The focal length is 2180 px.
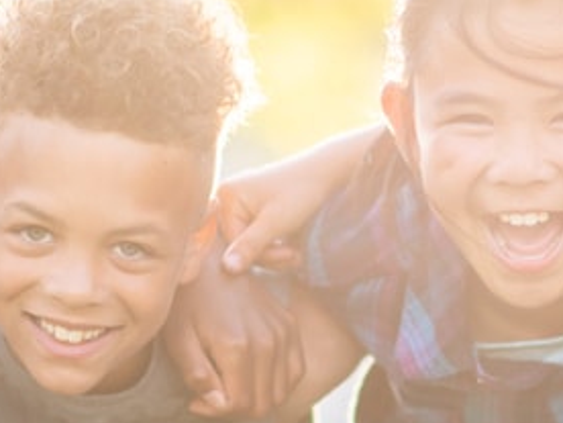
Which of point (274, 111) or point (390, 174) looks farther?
point (274, 111)

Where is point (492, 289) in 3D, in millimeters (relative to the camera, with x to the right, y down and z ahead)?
(295, 108, 3035)

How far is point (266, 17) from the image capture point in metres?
10.1

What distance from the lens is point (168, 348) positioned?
316 centimetres

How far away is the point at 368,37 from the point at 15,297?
7882 mm

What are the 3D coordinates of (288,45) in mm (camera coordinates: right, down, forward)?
(37, -821, 10820)

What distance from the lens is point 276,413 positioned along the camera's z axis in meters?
3.20

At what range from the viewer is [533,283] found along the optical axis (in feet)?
9.79

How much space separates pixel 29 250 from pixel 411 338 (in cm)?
55

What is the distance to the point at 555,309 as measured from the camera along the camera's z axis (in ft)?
10.3

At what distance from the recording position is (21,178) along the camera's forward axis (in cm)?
303

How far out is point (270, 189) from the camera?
3.20m

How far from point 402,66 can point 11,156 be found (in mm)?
562

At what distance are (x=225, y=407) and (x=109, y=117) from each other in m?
0.45

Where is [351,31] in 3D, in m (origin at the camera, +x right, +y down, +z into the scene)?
(0.34, -0.88, 10.64)

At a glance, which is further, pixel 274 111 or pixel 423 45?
pixel 274 111

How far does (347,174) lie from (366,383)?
1.13 feet

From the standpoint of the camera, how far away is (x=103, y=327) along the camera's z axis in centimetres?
306

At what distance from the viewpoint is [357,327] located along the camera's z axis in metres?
3.18

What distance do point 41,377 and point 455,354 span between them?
584mm
